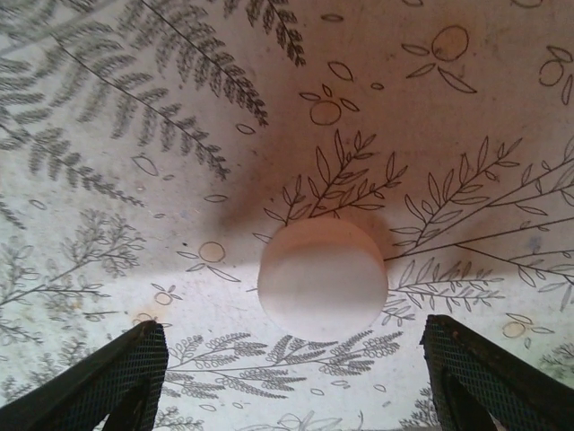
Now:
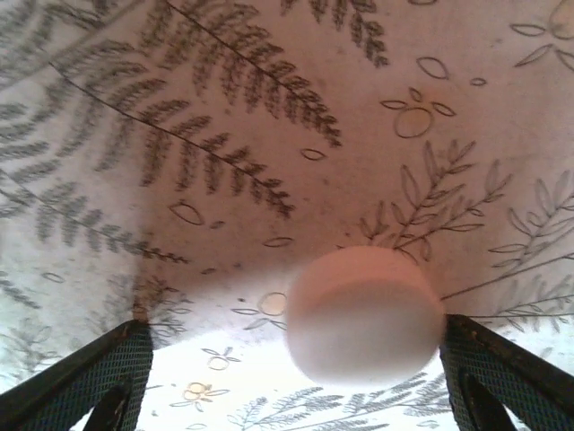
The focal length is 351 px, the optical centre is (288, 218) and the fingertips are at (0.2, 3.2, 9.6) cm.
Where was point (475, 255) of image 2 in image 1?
[378, 232]
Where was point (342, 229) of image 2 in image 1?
[267, 194]
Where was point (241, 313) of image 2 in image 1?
[184, 256]
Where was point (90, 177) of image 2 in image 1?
[73, 126]
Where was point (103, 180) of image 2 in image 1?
[83, 130]
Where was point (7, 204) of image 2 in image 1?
[9, 139]
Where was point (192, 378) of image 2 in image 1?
[141, 309]
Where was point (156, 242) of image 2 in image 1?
[120, 186]
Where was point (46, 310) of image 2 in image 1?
[30, 231]
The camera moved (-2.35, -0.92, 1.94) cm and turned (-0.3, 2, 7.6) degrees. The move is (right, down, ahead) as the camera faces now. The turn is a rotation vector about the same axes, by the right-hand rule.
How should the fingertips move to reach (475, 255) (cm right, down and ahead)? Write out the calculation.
Same point in image 1: (378, 232)
Lens distortion: small
Corrected for the turn = (378, 232) rotated by (0.3, -2, -7.6) degrees = (366, 219)
Disparity in x = 366 - 475 = -109 px
Pixels from centre = 366 - 288 = 78 px
Depth = (focal length * move right - pixels from centre * move ahead) / disparity = (351 * (-2.35) - 78 * 1.94) / (-109) = (-824.85 - 151.32) / (-109) = -976.17 / (-109) = 9.0 cm
Right of the camera = (x - centre x) * depth / focal length = (475 - 288) * 9.0 / 351 = 4.8 cm
Down from the camera = (y - centre y) * depth / focal length = (255 - 218) * 9.0 / 351 = 0.9 cm
From the fingertips = (right, down, depth) - fingertips = (4.8, 0.9, 9.0) - (0.2, 3.2, 9.6) = (4.6, -2.3, -0.6) cm
Between the fingers? no
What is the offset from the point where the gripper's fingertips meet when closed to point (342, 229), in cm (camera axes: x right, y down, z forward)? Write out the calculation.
Same point in image 1: (267, 194)
Lens distortion: small
Corrected for the turn = (267, 194) rotated by (0.3, -2, -7.6) degrees = (252, 196)
Disparity in x = 252 - 342 = -90 px
Pixels from centre = 252 - 288 = -36 px
Depth = (focal length * move right - pixels from centre * move ahead) / disparity = (351 * (-2.35) - (-36) * 1.94) / (-90) = (-824.85 - (-69.84)) / (-90) = -755.01 / (-90) = 8.4 cm
Right of the camera = (x - centre x) * depth / focal length = (342 - 288) * 8.4 / 351 = 1.3 cm
Down from the camera = (y - centre y) * depth / focal length = (229 - 218) * 8.4 / 351 = 0.3 cm
From the fingertips = (right, down, depth) - fingertips = (1.3, 0.3, 8.4) - (0.2, 3.2, 9.6) = (1.1, -2.9, -1.2) cm
Between the fingers? no
